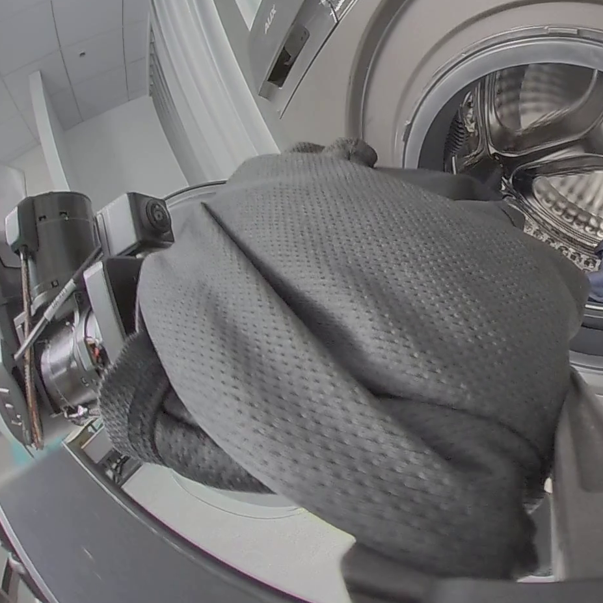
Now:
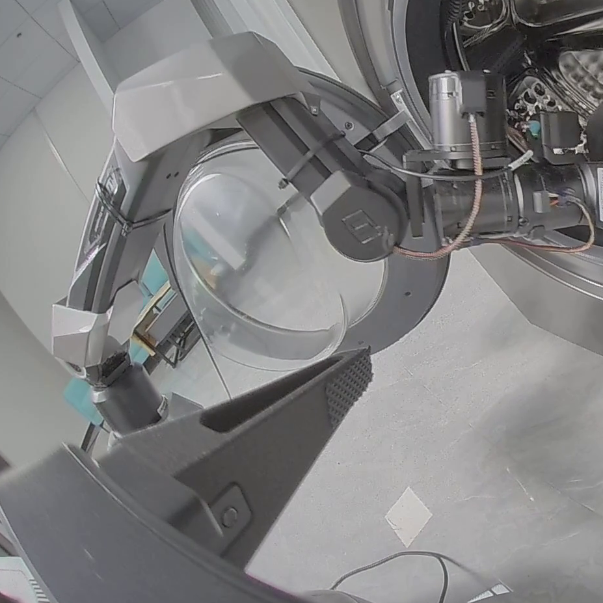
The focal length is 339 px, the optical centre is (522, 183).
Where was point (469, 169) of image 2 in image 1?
moved
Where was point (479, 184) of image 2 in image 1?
moved
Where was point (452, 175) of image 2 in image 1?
moved
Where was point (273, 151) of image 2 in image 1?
moved
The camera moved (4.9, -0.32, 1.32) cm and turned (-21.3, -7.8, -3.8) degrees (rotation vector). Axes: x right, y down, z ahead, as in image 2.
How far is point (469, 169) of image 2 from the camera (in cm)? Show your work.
Same point in image 1: it moved, so can't triangulate
Depth by eye ≈ 21.7 cm
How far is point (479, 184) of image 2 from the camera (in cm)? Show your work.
Same point in image 1: it moved, so can't triangulate
Depth by eye ≈ 21.2 cm
